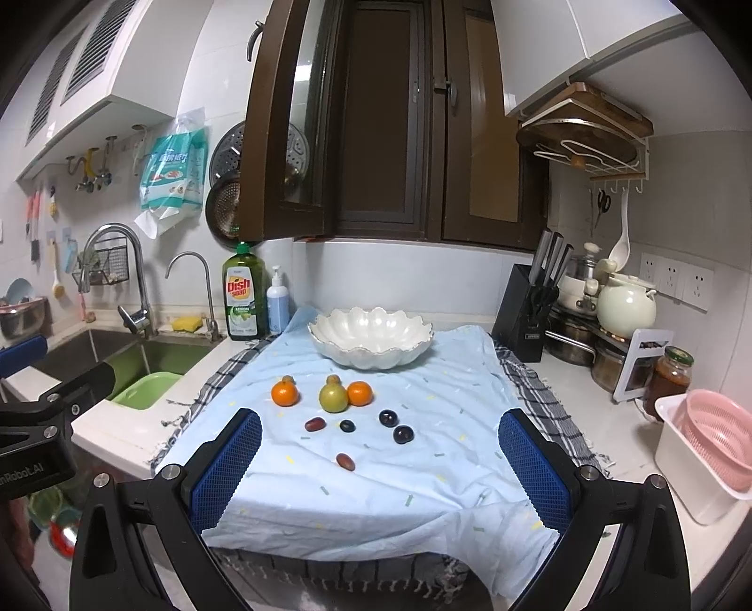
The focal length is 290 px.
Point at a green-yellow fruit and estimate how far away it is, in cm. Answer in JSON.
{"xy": [332, 397], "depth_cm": 44.7}
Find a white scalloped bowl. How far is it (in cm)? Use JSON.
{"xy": [356, 338], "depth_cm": 74.4}
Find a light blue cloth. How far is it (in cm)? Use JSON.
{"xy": [442, 493], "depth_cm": 29.1}
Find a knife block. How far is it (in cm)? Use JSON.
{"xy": [518, 329], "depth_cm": 64.5}
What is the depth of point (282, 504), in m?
0.27
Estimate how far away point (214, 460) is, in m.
0.07
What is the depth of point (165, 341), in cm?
70.6
